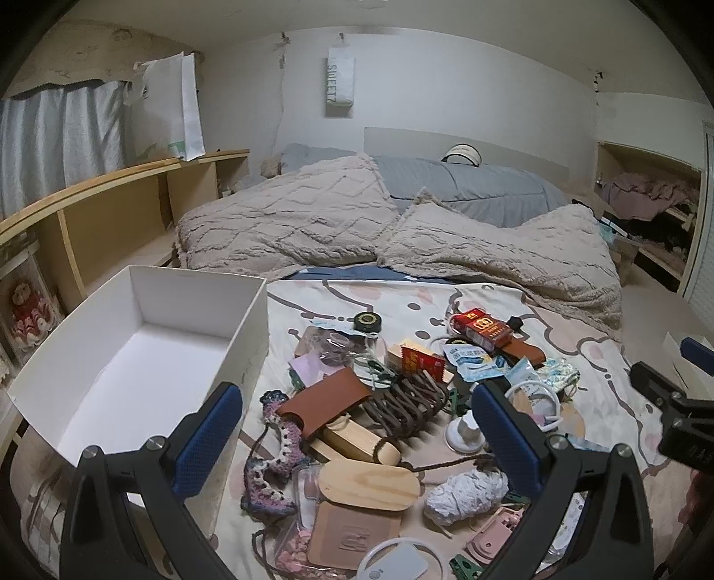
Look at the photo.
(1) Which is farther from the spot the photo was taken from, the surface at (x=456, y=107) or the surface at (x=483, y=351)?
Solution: the surface at (x=456, y=107)
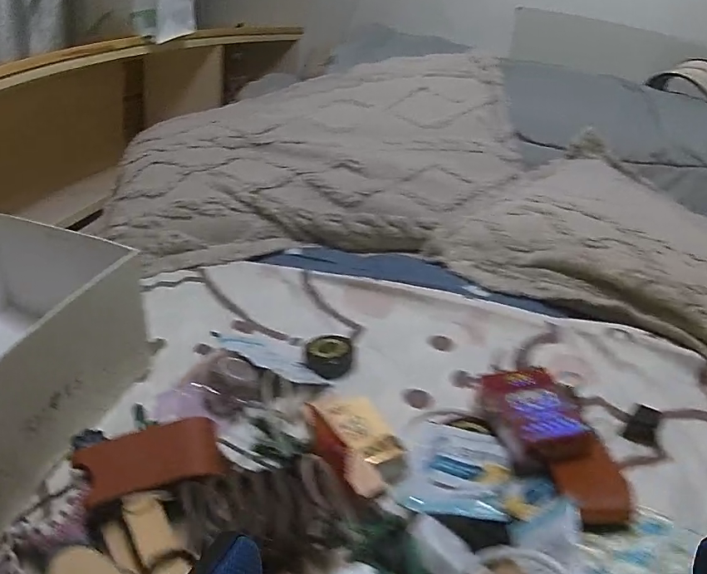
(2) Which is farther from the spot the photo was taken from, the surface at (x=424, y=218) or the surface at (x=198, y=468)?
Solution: the surface at (x=424, y=218)
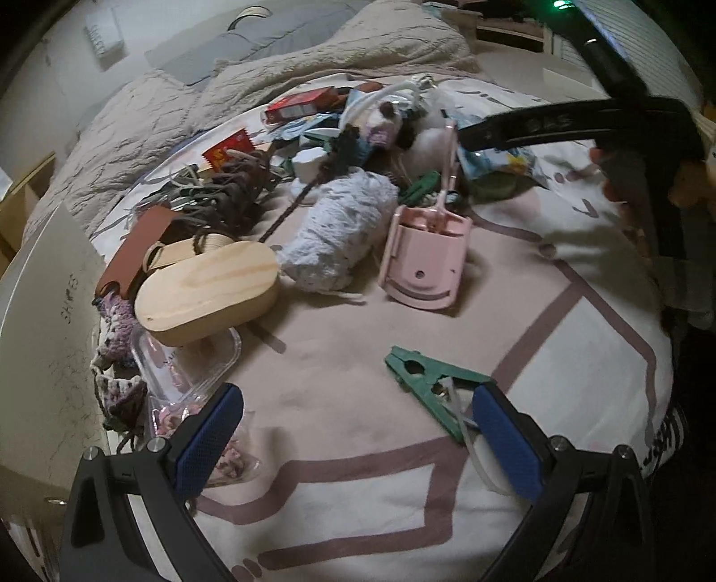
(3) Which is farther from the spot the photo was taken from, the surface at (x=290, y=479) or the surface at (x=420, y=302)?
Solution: the surface at (x=420, y=302)
